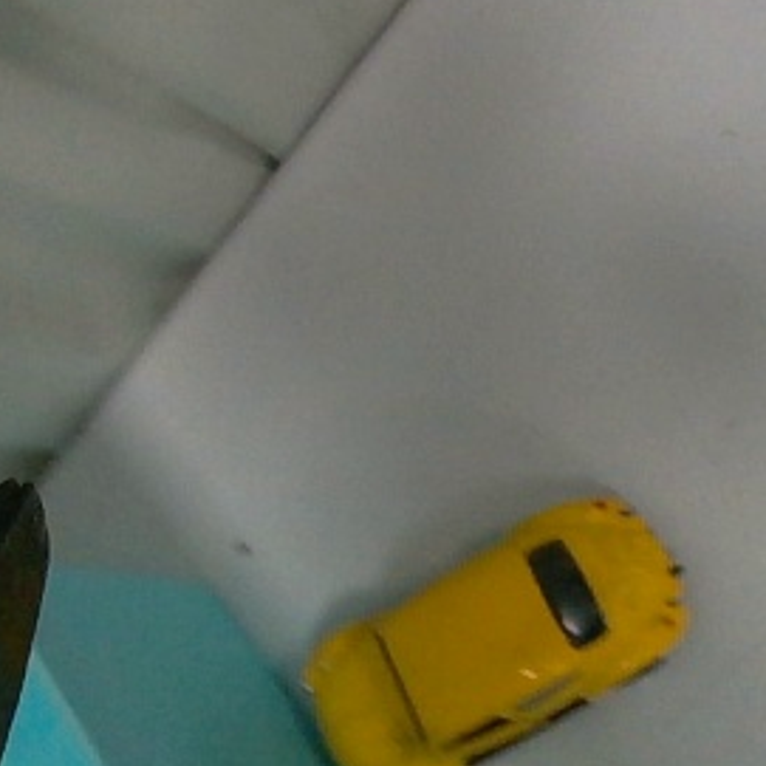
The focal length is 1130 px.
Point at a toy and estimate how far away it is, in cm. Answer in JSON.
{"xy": [501, 654], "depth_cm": 26.8}
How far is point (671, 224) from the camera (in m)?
0.321
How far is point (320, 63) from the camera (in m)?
0.361
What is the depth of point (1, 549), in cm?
8.9
